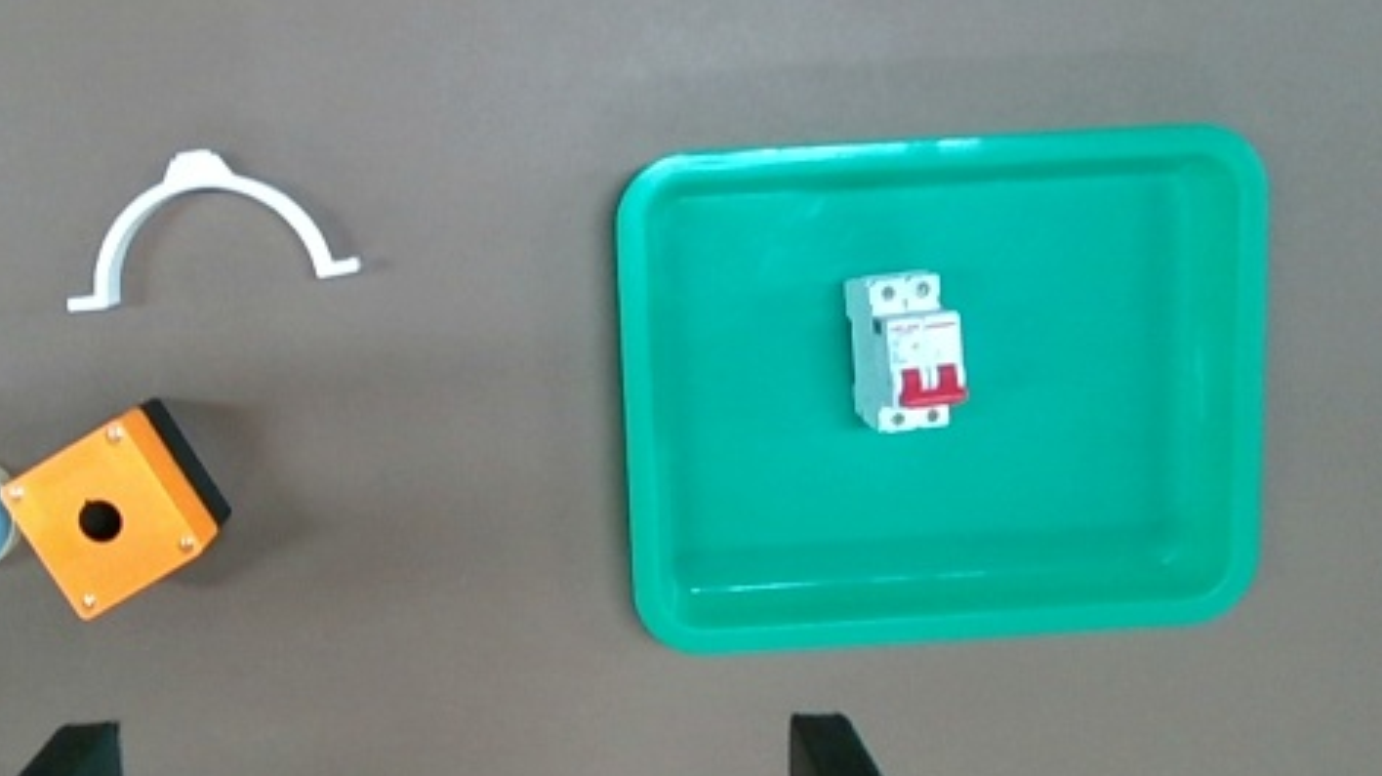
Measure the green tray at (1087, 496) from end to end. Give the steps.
Actual size ≈ 33.5 cm
Edges: (623, 407), (1261, 372)
Size in pixels = √((1261 − 623)² + (407 − 372)²) = 639 px
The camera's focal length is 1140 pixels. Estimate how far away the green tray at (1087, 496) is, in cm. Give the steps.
Depth = focal length × actual size / size in pixels = 1140 × 33.5 / 639 = 59.8 cm
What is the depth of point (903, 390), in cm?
54.9
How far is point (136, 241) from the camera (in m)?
0.60
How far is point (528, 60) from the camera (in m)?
0.59
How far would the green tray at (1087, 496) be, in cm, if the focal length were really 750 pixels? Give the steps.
Depth = focal length × actual size / size in pixels = 750 × 33.5 / 639 = 39.3 cm
